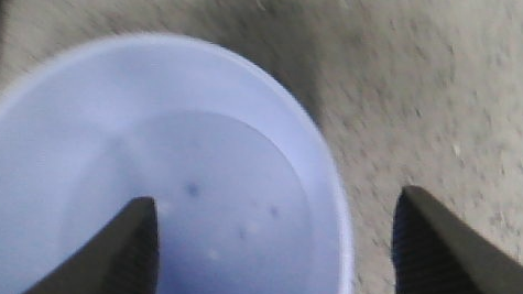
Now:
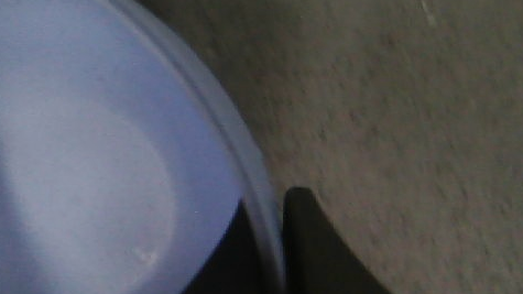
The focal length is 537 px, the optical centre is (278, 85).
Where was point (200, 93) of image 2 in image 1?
moved
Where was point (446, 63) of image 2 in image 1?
out of view
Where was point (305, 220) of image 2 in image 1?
on the gripper
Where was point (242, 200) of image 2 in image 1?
on the gripper
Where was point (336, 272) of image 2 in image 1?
on the gripper
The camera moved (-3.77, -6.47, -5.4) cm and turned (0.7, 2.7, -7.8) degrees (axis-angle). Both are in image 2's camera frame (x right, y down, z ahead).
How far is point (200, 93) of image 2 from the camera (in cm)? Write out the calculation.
Match in image 1: it moved, so can't triangulate
Estimated depth ≈ 11.6 cm
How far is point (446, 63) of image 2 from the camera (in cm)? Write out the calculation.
Match in image 1: out of view, so can't triangulate
Estimated depth ≈ 32.4 cm
